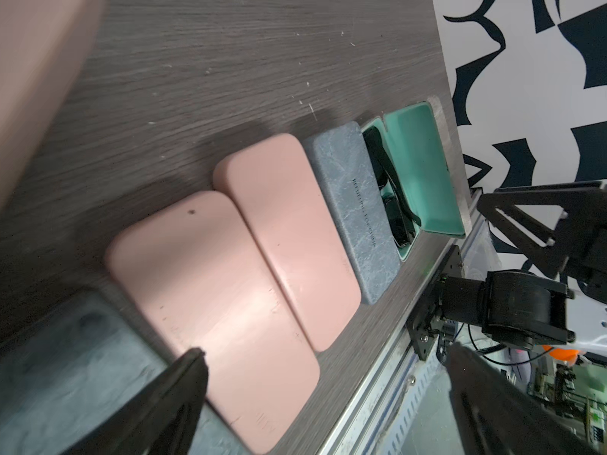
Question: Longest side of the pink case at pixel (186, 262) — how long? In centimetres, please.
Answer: close to 15.9 centimetres

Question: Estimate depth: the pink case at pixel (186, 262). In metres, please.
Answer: Estimated at 0.138 metres.

